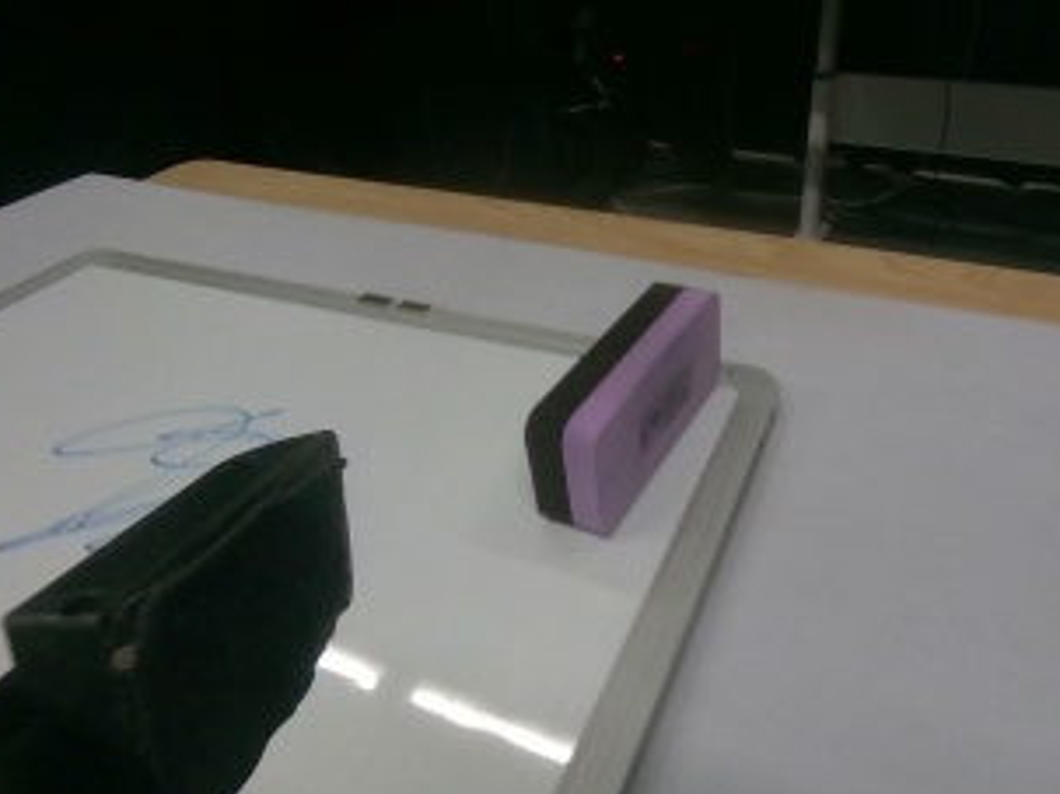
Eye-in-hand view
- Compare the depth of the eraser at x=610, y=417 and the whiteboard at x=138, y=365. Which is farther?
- the whiteboard
